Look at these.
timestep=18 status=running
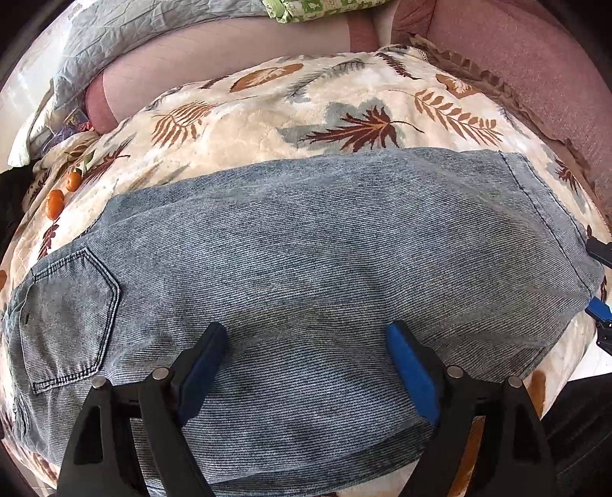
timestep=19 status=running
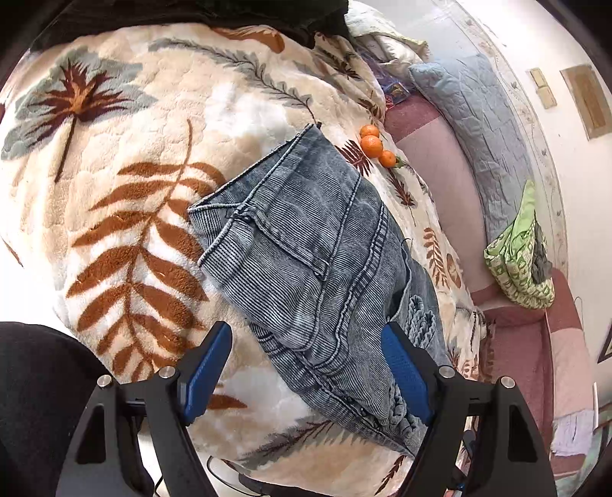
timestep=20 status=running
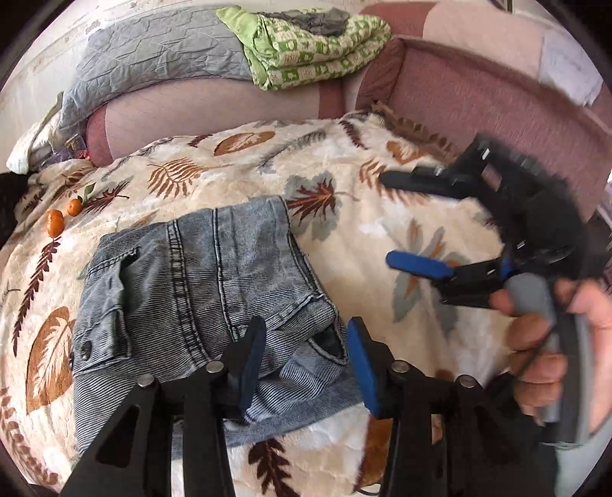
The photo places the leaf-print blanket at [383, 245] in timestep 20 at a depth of 257 millimeters.
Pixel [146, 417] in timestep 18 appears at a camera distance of 44 millimeters.
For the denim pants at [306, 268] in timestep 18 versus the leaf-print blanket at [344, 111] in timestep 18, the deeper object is the leaf-print blanket.
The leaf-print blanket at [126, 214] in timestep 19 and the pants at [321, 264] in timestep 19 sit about 119 millimeters from each other.
